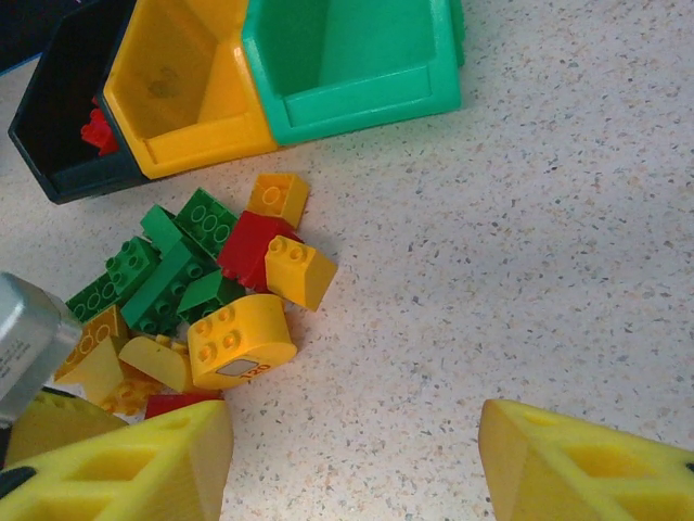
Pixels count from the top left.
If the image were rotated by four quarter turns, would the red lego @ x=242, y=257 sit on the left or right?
left

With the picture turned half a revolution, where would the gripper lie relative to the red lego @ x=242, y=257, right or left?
left

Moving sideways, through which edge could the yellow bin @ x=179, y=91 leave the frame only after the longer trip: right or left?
right

